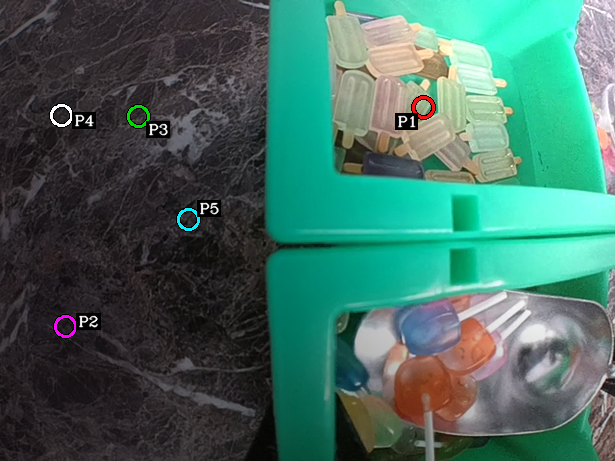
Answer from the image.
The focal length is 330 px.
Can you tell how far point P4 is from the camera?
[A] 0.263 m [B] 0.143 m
[B] 0.143 m
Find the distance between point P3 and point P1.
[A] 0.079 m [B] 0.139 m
[B] 0.139 m
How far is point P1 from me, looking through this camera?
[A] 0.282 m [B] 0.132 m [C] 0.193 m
[B] 0.132 m
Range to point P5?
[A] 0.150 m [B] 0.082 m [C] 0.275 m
[A] 0.150 m
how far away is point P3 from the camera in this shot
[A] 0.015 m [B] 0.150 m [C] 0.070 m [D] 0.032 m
[B] 0.150 m
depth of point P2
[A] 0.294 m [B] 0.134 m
[B] 0.134 m
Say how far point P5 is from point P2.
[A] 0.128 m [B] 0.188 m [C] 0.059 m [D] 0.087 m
[D] 0.087 m
